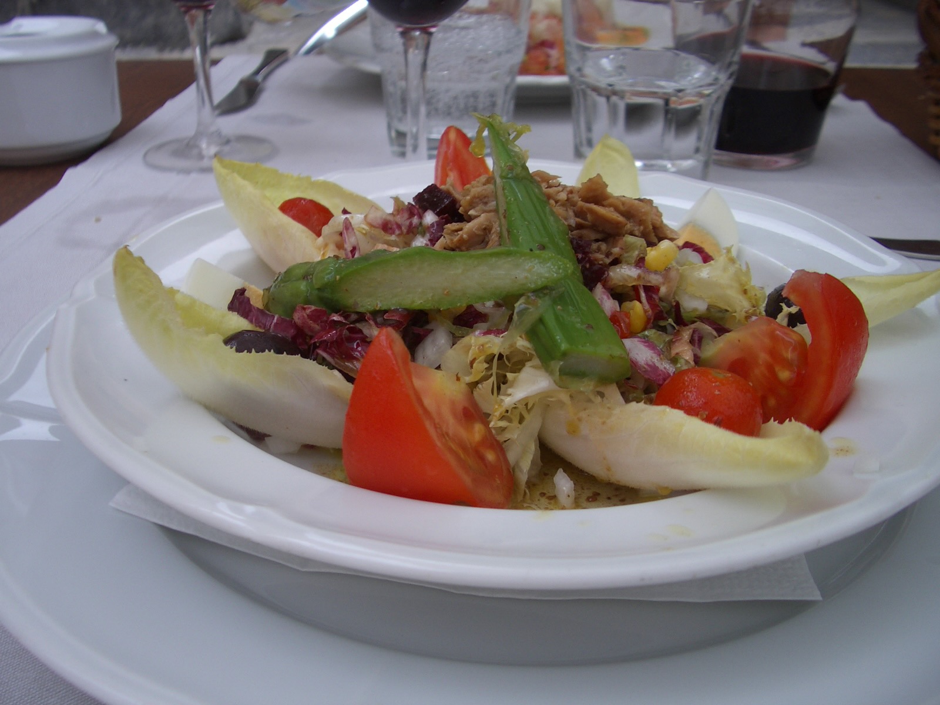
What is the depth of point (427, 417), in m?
0.20
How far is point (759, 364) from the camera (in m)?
0.21
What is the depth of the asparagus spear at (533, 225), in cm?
24.6
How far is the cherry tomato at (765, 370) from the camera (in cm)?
22.4
